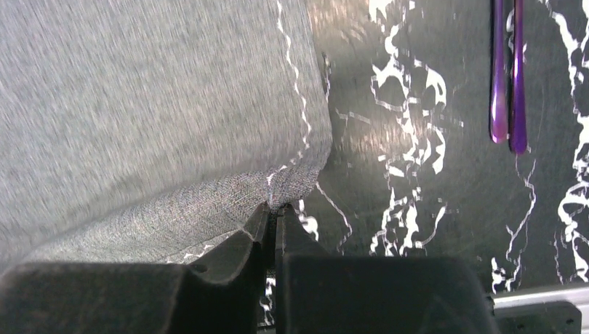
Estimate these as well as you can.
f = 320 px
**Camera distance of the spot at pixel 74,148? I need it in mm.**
264 mm.

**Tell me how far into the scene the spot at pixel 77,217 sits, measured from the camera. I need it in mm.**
284 mm.

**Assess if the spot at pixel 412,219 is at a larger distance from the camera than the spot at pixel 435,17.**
Yep.

